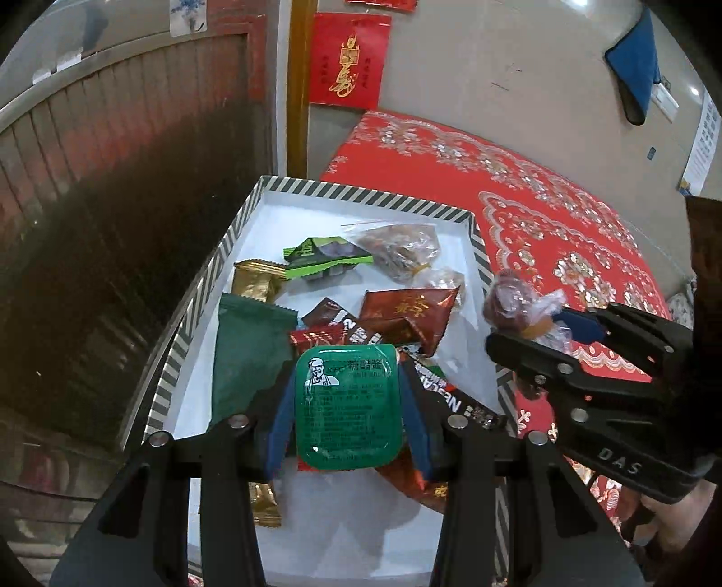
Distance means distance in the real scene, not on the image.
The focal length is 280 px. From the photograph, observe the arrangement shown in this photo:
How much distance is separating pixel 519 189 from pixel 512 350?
1.450 ft

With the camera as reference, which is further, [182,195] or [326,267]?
[182,195]

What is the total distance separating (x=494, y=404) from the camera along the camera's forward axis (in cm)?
17.1

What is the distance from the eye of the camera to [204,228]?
1.456ft

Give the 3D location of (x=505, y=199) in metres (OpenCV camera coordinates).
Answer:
(0.254, -0.155, 0.377)

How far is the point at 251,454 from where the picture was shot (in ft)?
0.22

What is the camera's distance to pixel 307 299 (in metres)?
0.22

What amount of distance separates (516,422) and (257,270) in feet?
0.69

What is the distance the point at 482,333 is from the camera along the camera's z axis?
0.700 ft

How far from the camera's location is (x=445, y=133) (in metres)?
0.52

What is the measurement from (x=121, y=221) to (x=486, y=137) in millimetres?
775

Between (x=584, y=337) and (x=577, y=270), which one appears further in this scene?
(x=577, y=270)

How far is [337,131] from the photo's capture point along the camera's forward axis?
647 millimetres

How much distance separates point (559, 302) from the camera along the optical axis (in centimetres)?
12.3

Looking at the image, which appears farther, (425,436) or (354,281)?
(354,281)

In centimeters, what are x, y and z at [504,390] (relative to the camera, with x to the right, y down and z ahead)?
(11.1, 6.6, 16.6)

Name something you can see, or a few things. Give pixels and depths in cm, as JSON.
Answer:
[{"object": "red patterned cloth", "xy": [564, 212], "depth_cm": 41.3}, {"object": "gold packet", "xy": [257, 281], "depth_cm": 19.1}, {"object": "striped box", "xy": [215, 275], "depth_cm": 19.4}, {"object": "dark green pouch", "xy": [248, 356], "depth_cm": 14.8}, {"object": "sauce tub", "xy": [348, 408], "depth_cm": 10.7}]

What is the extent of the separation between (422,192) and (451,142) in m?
0.26
